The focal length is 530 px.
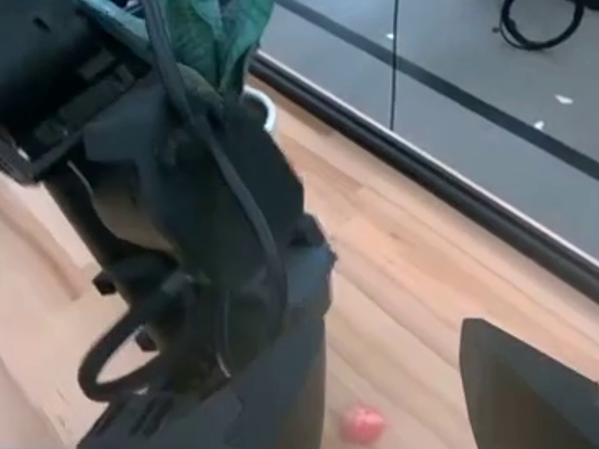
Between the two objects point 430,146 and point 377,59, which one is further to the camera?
point 377,59

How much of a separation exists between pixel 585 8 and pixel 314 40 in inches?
47.77

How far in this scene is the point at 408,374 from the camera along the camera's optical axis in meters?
0.418

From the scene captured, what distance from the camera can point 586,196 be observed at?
1.637 meters

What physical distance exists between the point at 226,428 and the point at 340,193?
0.486 metres

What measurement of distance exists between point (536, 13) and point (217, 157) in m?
2.482

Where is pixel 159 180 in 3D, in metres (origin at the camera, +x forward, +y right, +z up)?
(0.198, -0.050, 0.016)

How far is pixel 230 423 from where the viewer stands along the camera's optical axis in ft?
0.209

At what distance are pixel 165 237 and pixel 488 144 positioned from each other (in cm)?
179.3

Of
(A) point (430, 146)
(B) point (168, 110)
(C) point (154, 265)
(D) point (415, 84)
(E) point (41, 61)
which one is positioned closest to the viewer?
(B) point (168, 110)

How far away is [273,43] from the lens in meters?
2.305

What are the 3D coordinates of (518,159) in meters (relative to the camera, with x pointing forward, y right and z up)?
(1.765, 0.754, 0.225)

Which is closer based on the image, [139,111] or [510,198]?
[139,111]

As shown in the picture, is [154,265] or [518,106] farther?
[518,106]

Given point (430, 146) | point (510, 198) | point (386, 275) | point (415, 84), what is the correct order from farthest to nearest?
point (415, 84)
point (430, 146)
point (510, 198)
point (386, 275)

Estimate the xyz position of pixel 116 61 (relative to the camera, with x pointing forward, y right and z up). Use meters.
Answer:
(0.252, -0.082, 0.074)

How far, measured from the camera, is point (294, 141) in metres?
0.597

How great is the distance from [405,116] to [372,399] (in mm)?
1666

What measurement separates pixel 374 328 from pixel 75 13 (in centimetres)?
31.6

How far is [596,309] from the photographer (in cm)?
43.5

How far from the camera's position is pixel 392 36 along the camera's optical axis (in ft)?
7.400

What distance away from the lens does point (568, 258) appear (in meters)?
0.455

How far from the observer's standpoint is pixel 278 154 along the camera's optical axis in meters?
0.231
